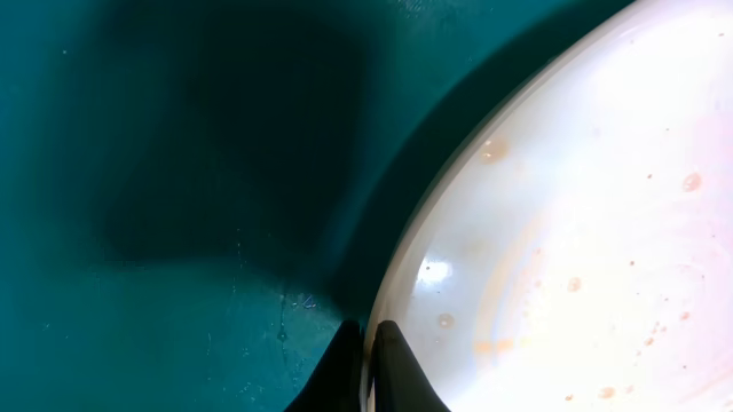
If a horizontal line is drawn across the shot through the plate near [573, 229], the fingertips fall below it.
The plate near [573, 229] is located 6.5 cm from the end effector's fingertips.
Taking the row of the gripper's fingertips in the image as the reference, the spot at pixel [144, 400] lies below it.
